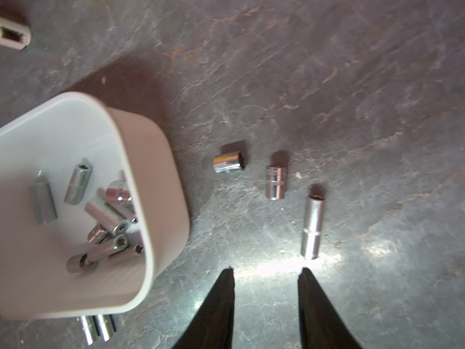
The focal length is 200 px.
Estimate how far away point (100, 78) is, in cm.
22.3
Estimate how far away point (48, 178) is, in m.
0.261
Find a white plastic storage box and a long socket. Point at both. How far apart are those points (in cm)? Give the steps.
White plastic storage box: pixel (71, 129), depth: about 19.7 cm
Long socket: pixel (314, 205), depth: about 15.9 cm
Difference across the image: about 23.9 cm
Depth difference = 19.7 - 15.9 = 3.8 cm
Distance = sqrt(difference across the image^2 + depth difference^2) = sqrt(23.9^2 + 3.8^2) = 24.2 cm
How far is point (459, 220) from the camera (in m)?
0.145
